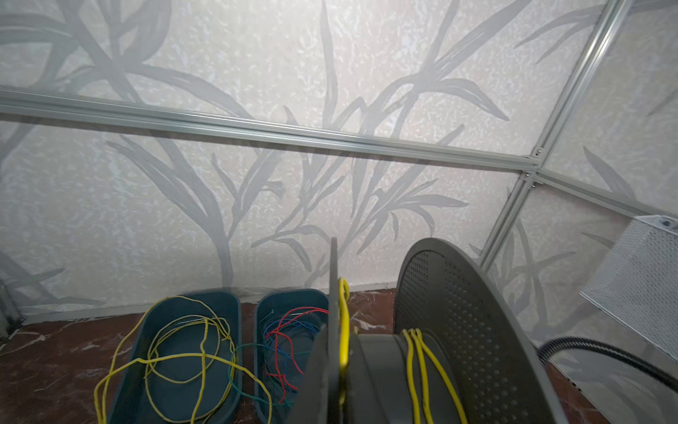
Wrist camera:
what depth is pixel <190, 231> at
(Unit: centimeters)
Approximately 50.7 centimeters.
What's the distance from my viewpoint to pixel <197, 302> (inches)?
Approximately 19.5 inches.
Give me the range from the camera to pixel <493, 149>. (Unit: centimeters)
Approximately 63.8 centimeters.
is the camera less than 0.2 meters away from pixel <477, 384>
Yes.
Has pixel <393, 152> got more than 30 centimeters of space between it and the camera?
Yes.
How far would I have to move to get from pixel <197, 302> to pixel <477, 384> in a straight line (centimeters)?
Approximately 54.3 centimeters.
